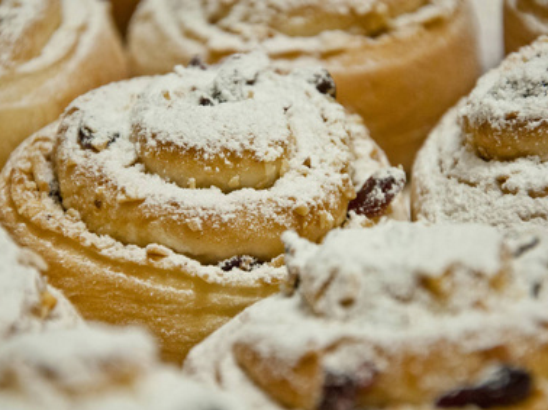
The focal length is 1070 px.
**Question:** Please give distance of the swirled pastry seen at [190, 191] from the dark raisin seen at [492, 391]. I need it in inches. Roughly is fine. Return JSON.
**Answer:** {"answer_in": 4}

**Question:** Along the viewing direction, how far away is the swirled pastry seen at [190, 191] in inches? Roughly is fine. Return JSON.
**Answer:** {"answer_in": 11}

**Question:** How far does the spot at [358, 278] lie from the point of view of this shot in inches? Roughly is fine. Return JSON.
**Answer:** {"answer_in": 8}

